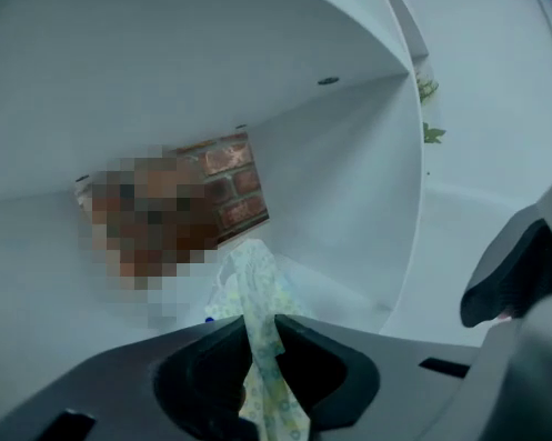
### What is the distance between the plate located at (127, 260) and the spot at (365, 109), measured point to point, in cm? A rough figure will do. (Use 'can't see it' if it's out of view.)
can't see it

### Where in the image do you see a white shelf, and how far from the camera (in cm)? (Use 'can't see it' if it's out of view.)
(377, 176), 13 centimetres

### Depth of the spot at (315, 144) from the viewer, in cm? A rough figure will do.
17 centimetres

